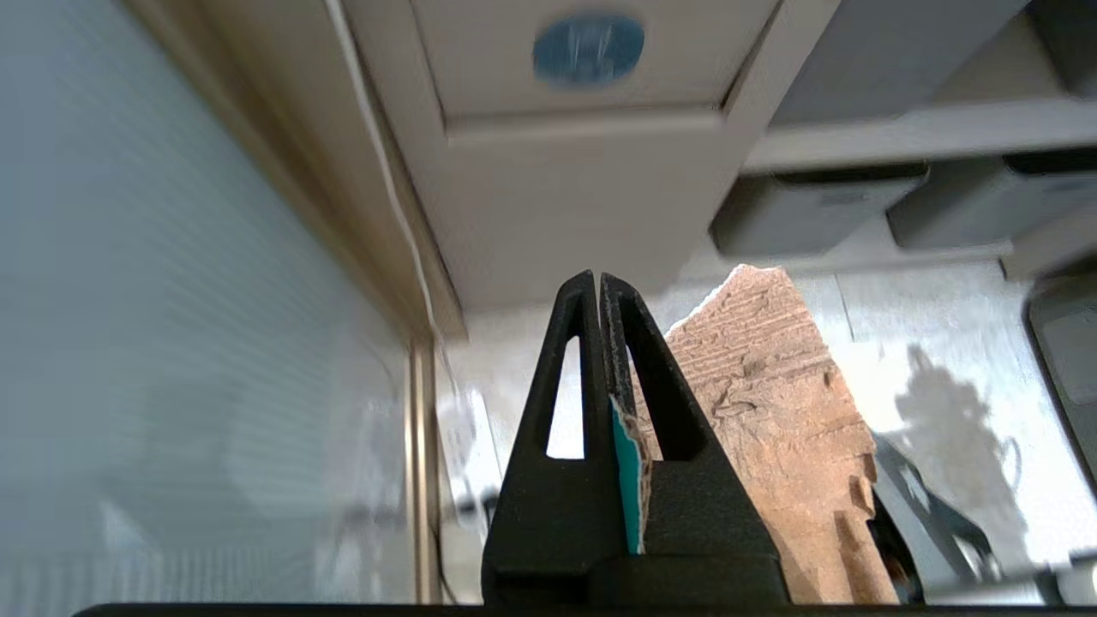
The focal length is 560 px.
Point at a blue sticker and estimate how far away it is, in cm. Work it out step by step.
Position in the image: (588, 48)
Edges: (533, 50), (641, 50)
Size in pixels = 641 - 533 = 108 px
Real size ≈ 10.0 cm
Depth = focal length · real size / size in pixels = 560 · 10.0 / 108 = 51.9 cm
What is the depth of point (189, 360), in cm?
33.8
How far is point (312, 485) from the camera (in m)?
0.514
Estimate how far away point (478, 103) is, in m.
0.566
